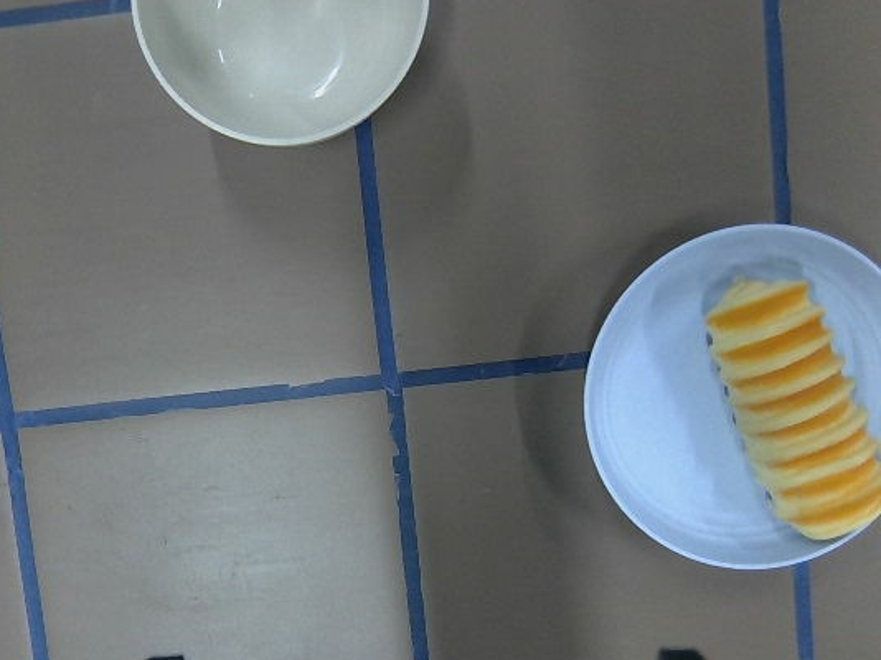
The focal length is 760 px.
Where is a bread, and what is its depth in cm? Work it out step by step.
Pixel: (796, 410)
Opposite edges: (742, 279), (849, 530)
Apparent size = √((849 − 742)² + (530 − 279)²) = 273 px
True size ≈ 15.6 cm
Depth = focal length × true size / apparent size = 760 × 15.6 / 273 = 43.4 cm
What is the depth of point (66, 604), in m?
0.48
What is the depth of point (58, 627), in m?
0.49
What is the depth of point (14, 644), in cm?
48.7
